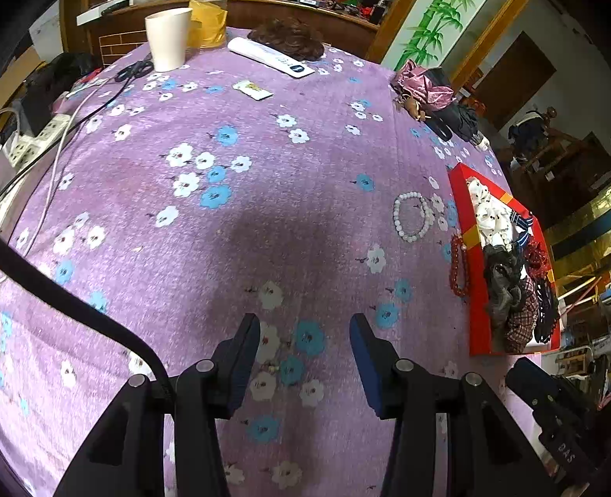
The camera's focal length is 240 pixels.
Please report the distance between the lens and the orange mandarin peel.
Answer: I can't spot any orange mandarin peel.
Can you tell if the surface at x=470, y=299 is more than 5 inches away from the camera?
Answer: Yes.
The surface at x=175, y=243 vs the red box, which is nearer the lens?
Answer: The surface at x=175, y=243.
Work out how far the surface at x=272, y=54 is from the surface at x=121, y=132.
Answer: 11 inches.
